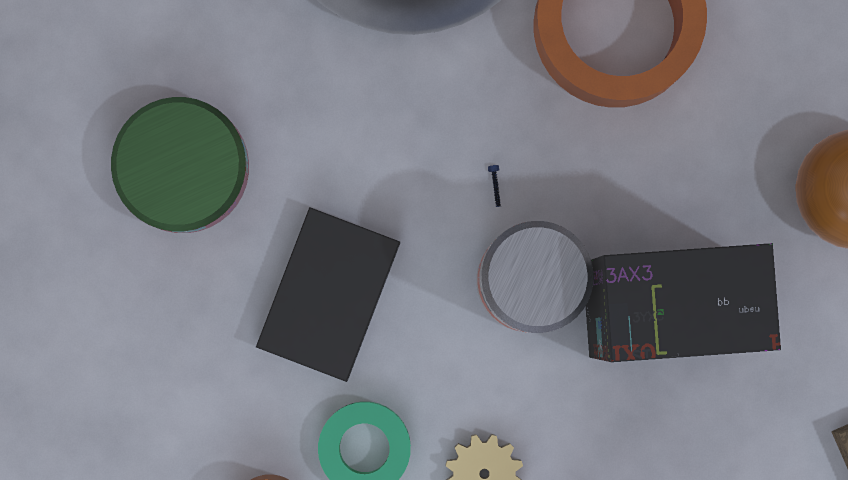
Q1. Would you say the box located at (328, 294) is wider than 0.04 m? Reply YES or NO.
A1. YES

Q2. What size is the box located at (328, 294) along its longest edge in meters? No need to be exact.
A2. Roughly 0.1 m

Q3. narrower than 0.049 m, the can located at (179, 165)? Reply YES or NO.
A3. NO

